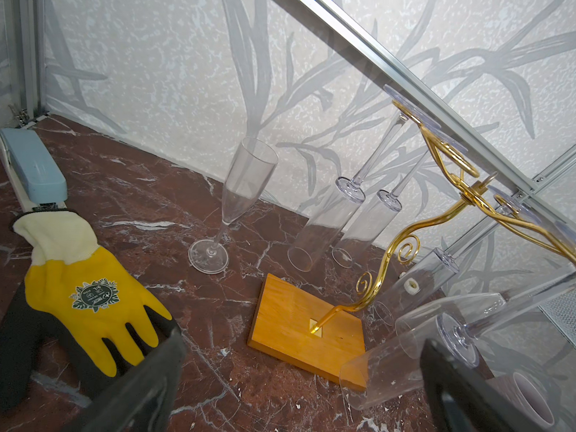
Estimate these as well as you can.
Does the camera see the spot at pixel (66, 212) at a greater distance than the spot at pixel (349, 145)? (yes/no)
No
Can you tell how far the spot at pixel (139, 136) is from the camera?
~0.548 m
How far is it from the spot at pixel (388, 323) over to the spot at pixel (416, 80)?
~0.498 m
